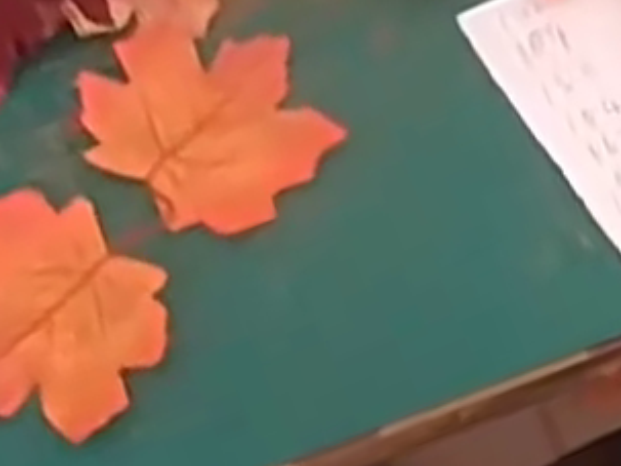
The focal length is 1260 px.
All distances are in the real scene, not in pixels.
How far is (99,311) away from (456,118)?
0.148m

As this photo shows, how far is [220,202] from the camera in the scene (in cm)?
46.0

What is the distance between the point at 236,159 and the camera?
0.468 metres

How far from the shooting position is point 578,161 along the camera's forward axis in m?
0.464

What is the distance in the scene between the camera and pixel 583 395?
43.85 inches

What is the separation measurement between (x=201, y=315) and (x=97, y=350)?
3.7 cm

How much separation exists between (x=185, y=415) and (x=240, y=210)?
0.075 meters

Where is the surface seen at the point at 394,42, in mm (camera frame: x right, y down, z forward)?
(33, -73, 486)

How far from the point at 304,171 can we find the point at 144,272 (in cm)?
6.8

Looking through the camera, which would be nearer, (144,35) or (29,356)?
(29,356)

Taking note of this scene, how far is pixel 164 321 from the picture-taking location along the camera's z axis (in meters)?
0.443

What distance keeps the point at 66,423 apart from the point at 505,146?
18.6 centimetres

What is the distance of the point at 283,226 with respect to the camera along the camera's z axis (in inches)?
18.02

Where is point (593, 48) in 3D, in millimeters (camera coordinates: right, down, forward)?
(111, -72, 486)

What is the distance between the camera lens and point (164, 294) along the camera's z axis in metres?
0.446

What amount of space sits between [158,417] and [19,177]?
4.11 inches

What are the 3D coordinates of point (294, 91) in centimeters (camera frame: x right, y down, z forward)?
(-0.6, -5.3, 48.1)

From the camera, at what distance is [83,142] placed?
0.476 metres

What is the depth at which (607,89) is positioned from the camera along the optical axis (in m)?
0.478
